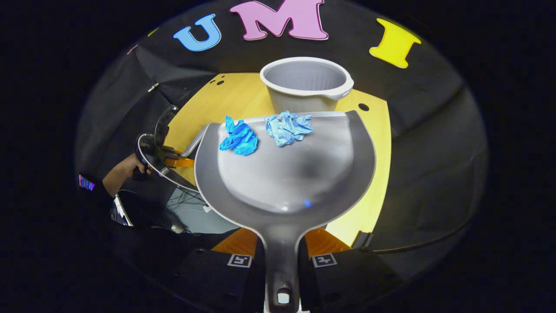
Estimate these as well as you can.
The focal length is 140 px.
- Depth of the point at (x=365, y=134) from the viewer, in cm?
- I'd estimate 12.7cm.
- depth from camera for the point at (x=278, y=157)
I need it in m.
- 0.156m or so.
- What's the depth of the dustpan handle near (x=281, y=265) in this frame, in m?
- Depth: 0.071m.
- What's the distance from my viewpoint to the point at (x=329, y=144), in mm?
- That's 150mm.
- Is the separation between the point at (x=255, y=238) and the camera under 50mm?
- No
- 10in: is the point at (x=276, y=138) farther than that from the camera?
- No
